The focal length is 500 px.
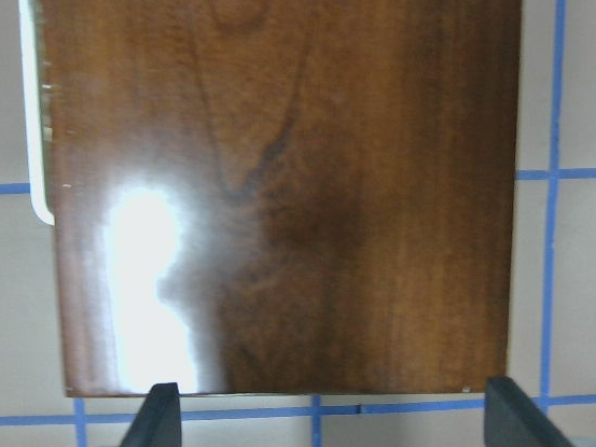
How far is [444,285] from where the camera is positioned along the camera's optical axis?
291 millimetres

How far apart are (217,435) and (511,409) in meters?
0.452

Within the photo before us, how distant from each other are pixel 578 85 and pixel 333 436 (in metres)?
0.436

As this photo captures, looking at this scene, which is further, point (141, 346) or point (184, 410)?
point (184, 410)

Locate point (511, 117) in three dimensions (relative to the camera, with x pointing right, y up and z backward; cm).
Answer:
(11.9, 5.9, -27.8)

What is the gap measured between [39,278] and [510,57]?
0.453 meters

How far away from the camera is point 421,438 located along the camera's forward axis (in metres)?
0.538

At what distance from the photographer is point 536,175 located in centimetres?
50.5

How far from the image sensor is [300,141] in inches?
10.79

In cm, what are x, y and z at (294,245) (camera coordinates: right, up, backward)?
(-0.2, -1.2, -28.2)

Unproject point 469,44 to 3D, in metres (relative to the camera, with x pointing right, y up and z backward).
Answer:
(0.094, 0.098, -0.271)

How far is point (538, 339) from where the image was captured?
0.533 m

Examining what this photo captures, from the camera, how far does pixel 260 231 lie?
28.0 centimetres

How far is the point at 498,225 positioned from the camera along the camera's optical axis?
0.287 m

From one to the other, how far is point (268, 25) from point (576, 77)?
1.221ft

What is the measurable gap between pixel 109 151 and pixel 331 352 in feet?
0.555

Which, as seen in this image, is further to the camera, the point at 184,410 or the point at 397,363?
the point at 184,410

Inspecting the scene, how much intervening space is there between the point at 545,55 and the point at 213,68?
1.224 feet

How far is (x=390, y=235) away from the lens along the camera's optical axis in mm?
285

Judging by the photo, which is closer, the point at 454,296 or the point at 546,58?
the point at 454,296

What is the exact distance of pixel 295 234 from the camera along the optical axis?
28.1 cm
